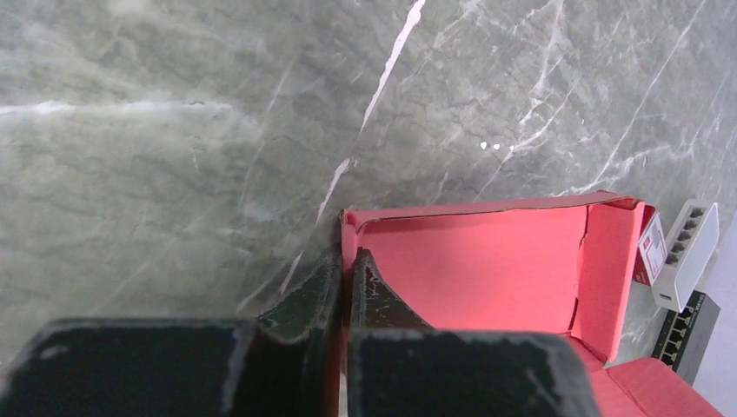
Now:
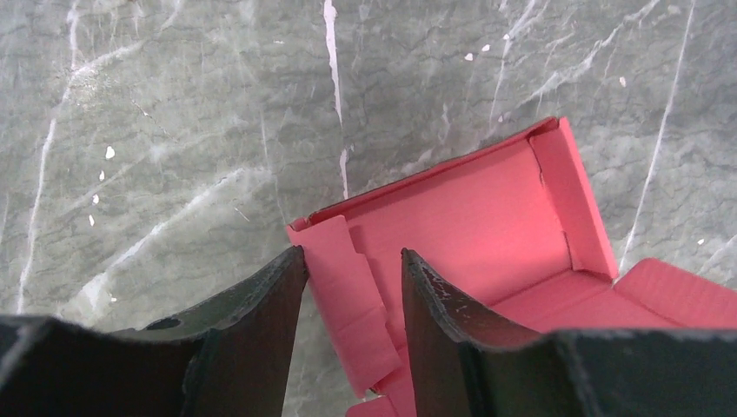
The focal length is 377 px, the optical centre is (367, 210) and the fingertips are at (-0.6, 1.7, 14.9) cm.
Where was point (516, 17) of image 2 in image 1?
[524, 138]
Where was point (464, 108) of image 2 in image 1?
[457, 186]
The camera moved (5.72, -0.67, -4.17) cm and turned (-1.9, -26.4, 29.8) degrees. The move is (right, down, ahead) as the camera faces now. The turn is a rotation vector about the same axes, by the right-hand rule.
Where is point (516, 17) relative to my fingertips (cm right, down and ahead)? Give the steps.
Match in image 1: (524, 138)
Lens distortion: small
Corrected for the turn = (524, 138) rotated by (1.9, 26.4, -29.8) degrees = (698, -51)
Parallax in x = 698 - 516 = 182 px
Pixels from centre = 698 - 367 = 331 px
Depth = (focal length * move right - pixels from centre * move ahead) / parallax = (377 * 5.72 - 331 * (-4.17)) / 182 = (2156.44 - (-1380.27)) / 182 = 3536.71 / 182 = 19.4 cm
Right of the camera = (x - centre x) * depth / focal length = (516 - 367) * 19.4 / 377 = 7.7 cm
Down from the camera = (y - centre y) * depth / focal length = (17 - 210) * 19.4 / 377 = -9.9 cm
Offset = (right, down, depth) - fingertips = (7.7, -9.9, 19.4) - (-0.6, 1.7, 14.9) = (8.3, -11.6, 4.5) cm
Is that point where the fingertips would close? no
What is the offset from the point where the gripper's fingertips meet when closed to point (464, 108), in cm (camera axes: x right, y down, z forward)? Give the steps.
Match in image 1: (457, 186)
Lens distortion: small
Corrected for the turn = (457, 186) rotated by (1.9, 26.4, -29.8) degrees = (635, 62)
Parallax in x = 635 - 464 = 171 px
Pixels from centre = 635 - 367 = 268 px
Depth = (focal length * move right - pixels from centre * move ahead) / parallax = (377 * 5.72 - 268 * (-4.17)) / 171 = (2156.44 - (-1117.56)) / 171 = 3274 / 171 = 19.1 cm
Right of the camera = (x - centre x) * depth / focal length = (464 - 367) * 19.1 / 377 = 4.9 cm
Down from the camera = (y - centre y) * depth / focal length = (108 - 210) * 19.1 / 377 = -5.2 cm
Offset = (right, down, depth) - fingertips = (4.9, -5.2, 19.1) - (-0.6, 1.7, 14.9) = (5.5, -6.9, 4.2) cm
Is that point where the fingertips would close? no
